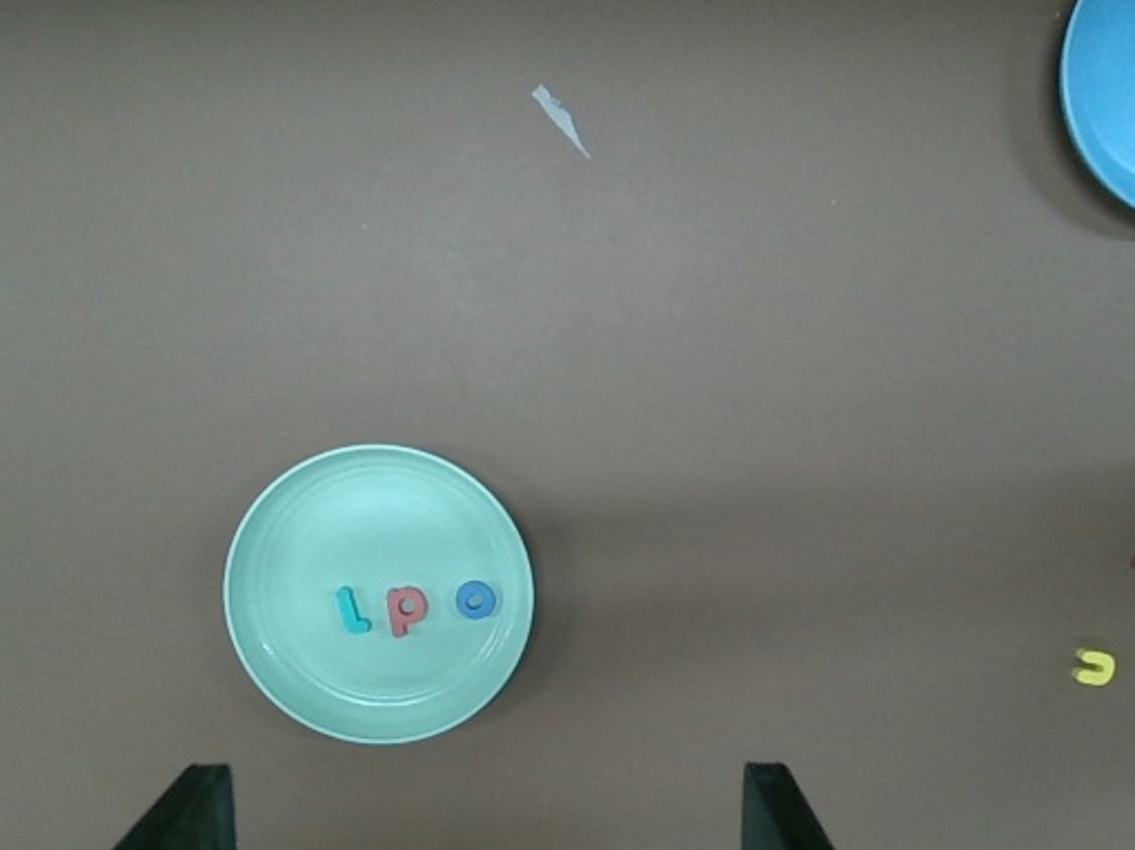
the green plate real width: 19.7 cm
